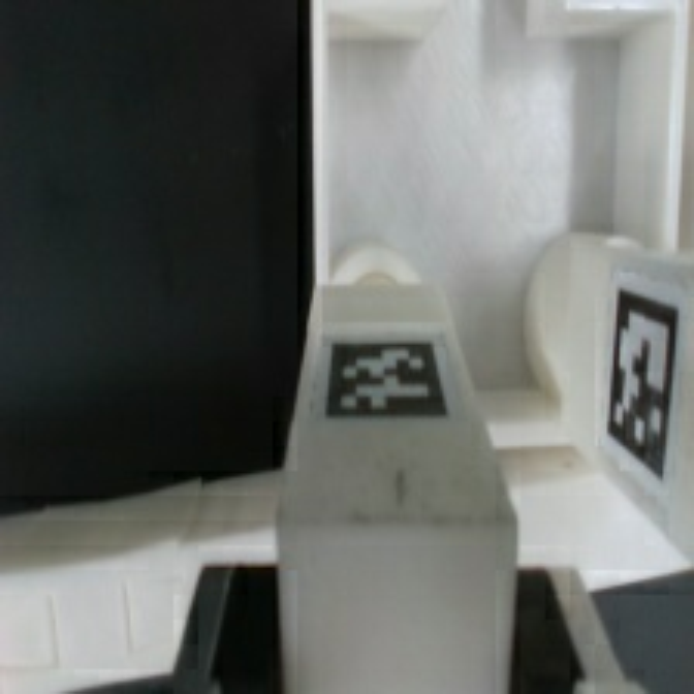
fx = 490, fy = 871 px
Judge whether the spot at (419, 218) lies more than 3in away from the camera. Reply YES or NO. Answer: YES
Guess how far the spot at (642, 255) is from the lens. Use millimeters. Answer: ~113mm
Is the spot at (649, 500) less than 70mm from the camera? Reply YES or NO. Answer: NO
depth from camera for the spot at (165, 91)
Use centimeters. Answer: ~15.3cm
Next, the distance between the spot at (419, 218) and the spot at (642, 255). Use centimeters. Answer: ~6.7cm
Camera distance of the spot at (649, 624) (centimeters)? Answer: ~18.3cm
